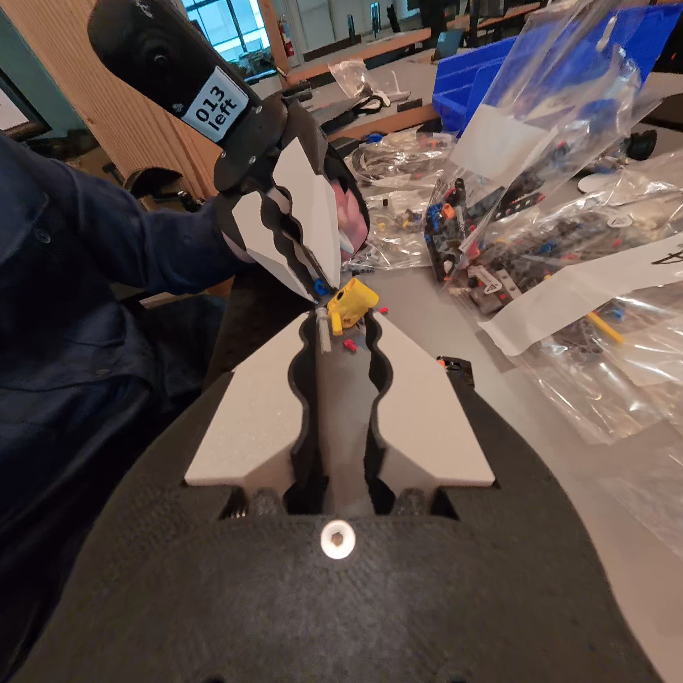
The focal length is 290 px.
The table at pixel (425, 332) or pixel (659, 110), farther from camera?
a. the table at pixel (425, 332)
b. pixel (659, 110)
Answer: b. pixel (659, 110)
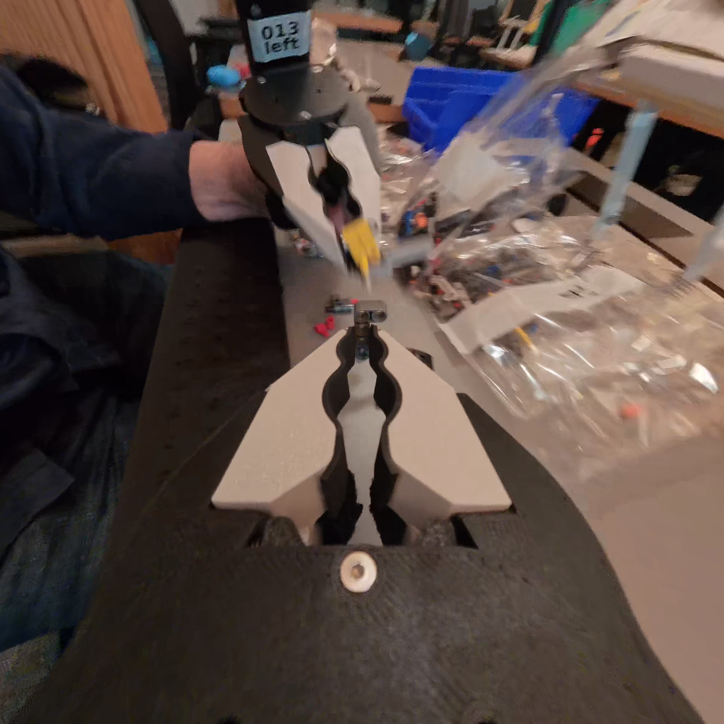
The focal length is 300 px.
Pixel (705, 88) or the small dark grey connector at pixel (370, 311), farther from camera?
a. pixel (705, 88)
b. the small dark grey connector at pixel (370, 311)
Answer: a. pixel (705, 88)
